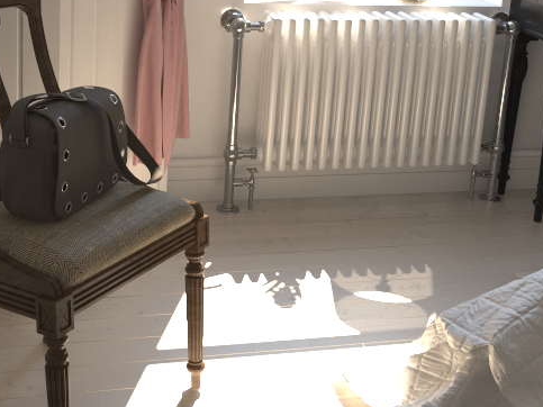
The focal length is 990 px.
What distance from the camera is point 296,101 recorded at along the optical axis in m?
3.25

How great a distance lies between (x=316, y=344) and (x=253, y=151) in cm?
92

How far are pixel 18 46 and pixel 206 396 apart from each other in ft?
3.17

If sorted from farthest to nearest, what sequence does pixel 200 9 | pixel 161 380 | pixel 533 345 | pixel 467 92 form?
1. pixel 467 92
2. pixel 200 9
3. pixel 161 380
4. pixel 533 345

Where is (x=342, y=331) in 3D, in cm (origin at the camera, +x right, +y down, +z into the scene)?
(18, 33, 267)

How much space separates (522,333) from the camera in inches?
76.7

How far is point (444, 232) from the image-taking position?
11.0 feet

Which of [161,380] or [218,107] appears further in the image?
[218,107]

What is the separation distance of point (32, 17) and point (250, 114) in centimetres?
125

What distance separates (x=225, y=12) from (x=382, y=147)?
72 cm

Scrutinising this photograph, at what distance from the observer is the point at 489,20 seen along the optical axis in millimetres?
3338

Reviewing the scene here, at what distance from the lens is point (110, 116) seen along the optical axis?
2085 millimetres

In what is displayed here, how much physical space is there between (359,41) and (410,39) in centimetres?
19

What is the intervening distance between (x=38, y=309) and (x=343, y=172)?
1875 millimetres

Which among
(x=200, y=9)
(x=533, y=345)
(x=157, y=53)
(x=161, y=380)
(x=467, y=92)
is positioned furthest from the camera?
(x=467, y=92)

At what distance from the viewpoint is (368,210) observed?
3.48m

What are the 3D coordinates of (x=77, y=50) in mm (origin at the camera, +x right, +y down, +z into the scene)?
(-505, -397, 2533)

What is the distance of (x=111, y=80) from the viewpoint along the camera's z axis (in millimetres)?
2700

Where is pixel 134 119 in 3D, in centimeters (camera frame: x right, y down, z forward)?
(-40, -24, 284)

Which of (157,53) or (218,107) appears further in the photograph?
(218,107)

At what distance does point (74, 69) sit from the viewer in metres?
2.54

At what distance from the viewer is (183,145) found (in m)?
3.36

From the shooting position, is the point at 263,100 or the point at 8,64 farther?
the point at 263,100
